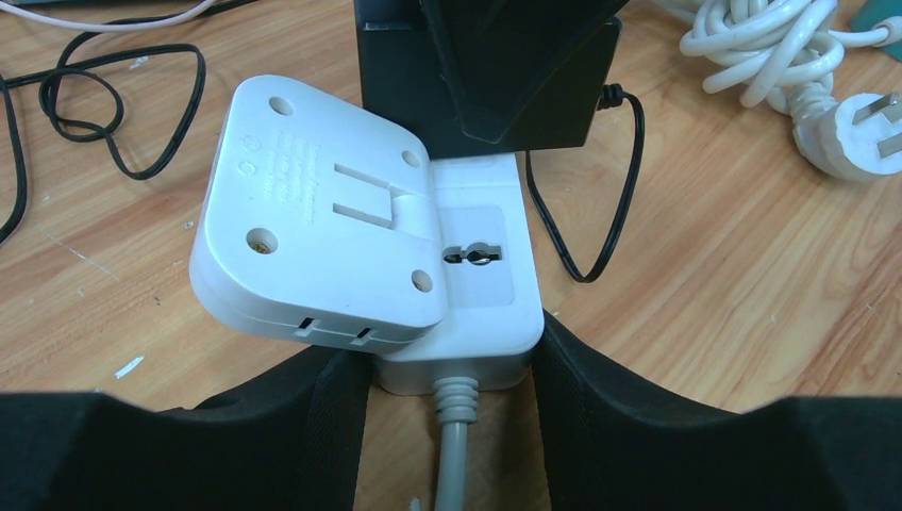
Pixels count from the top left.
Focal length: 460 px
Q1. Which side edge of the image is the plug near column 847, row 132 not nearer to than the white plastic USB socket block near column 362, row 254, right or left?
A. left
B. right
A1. A

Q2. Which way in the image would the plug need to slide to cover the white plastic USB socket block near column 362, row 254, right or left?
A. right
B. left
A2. B

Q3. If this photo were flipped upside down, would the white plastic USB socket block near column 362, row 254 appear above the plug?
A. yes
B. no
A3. A

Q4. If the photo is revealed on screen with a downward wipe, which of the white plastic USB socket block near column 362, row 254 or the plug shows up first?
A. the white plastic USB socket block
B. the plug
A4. B

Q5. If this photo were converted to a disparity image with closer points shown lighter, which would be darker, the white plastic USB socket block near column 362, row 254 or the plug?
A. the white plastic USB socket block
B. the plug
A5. B

